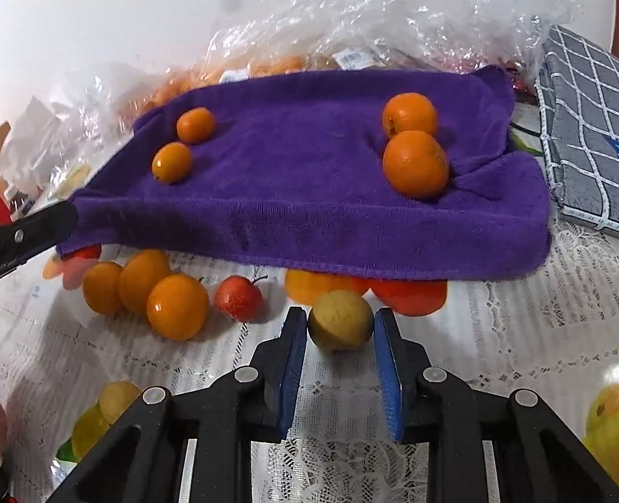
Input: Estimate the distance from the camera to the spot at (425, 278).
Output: 0.138 m
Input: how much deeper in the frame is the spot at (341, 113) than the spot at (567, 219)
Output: 0.119 m
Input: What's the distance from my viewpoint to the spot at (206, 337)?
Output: 0.145 m
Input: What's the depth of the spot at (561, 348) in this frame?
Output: 0.101 m
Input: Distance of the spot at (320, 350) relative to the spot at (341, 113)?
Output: 0.214 m
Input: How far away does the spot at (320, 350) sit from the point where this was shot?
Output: 0.131 m
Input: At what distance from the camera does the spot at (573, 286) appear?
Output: 0.117 m
